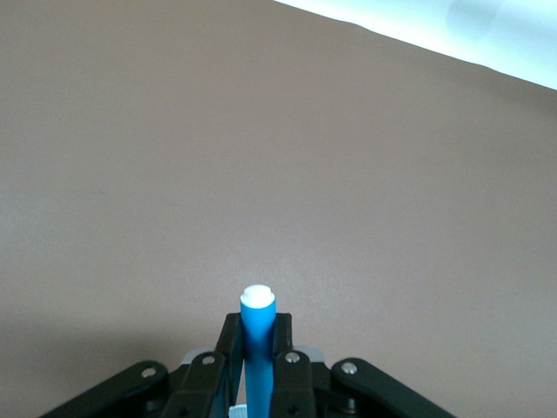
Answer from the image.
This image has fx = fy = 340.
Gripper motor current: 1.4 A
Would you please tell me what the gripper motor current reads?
1.4 A
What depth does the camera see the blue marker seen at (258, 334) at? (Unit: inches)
5.7 inches
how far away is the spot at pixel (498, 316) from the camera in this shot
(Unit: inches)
14.3 inches
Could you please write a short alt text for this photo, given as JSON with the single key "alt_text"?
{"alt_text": "A black robot gripper holding a blue marker with a white end in front of a plain greyish-beige surface."}
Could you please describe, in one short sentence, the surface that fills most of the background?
It is a plain, smooth, greyish-beige surface.
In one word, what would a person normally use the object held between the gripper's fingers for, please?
Writing
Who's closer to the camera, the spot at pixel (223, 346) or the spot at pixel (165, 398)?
the spot at pixel (165, 398)
